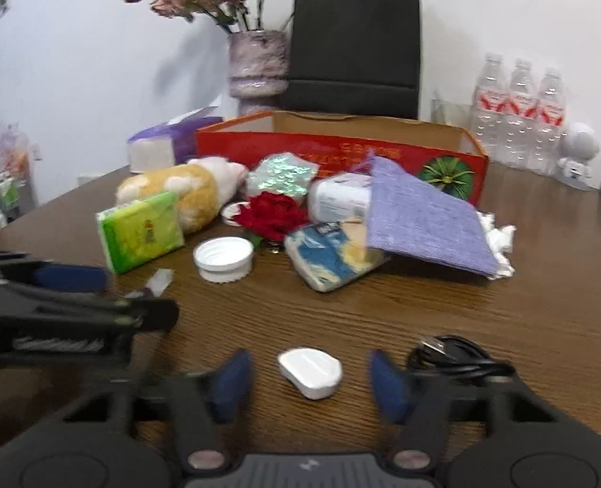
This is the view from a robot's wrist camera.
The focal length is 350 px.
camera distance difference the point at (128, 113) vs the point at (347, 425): 843mm
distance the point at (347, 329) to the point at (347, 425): 64mm
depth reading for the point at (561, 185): 521mm
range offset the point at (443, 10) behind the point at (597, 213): 154mm
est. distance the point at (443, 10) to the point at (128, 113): 942mm
